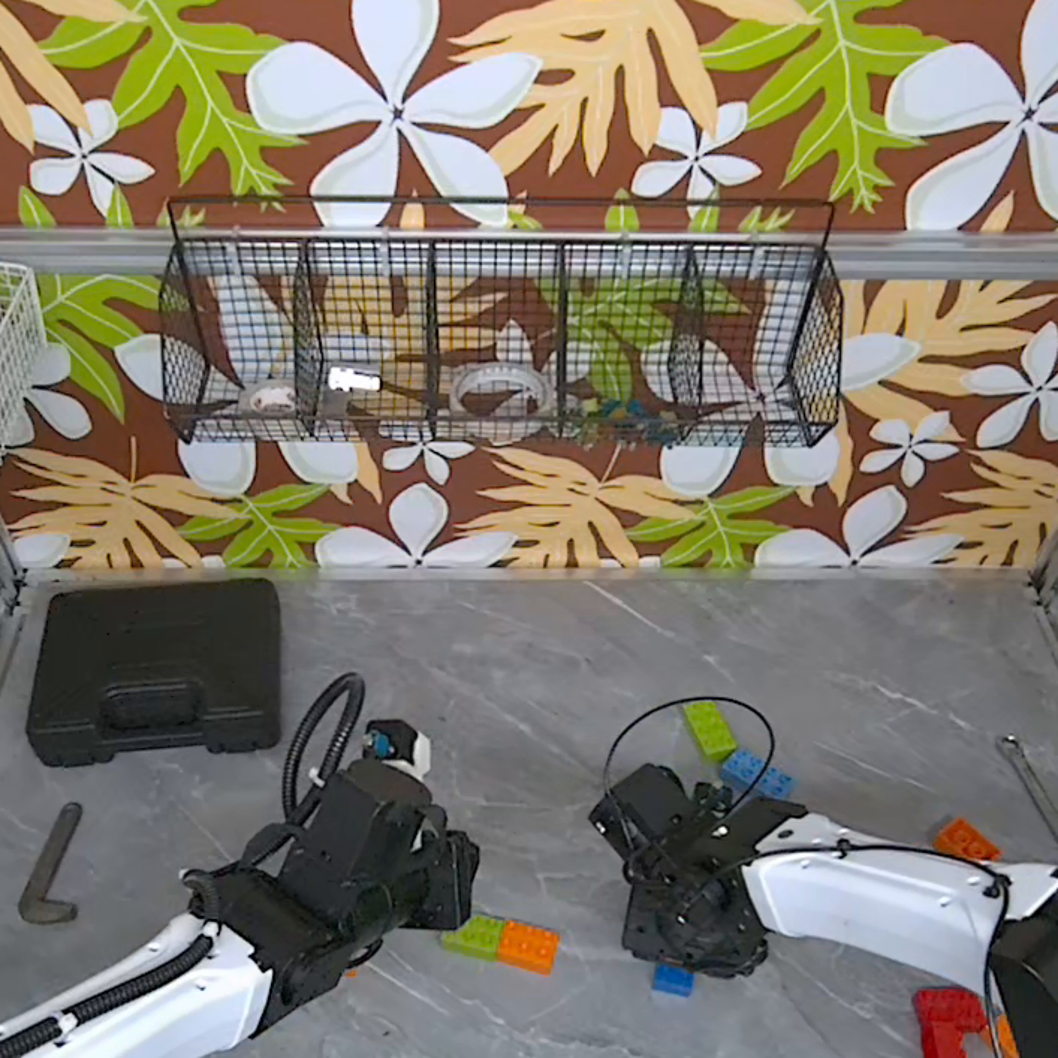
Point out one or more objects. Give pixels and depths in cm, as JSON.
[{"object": "grey allen key", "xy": [36, 901], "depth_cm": 97.2}, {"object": "black plastic tool case", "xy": [192, 671], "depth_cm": 107.1}]
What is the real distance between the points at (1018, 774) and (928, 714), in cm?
10.1
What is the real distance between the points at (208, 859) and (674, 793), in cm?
46.1
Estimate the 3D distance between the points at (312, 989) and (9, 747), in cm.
60.9
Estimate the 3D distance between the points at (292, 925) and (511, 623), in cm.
61.0
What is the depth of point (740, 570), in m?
1.277
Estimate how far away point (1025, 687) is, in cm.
114.3
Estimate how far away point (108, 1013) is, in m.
0.513
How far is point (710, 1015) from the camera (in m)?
0.918
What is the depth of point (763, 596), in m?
1.224
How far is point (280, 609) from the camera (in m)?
1.172
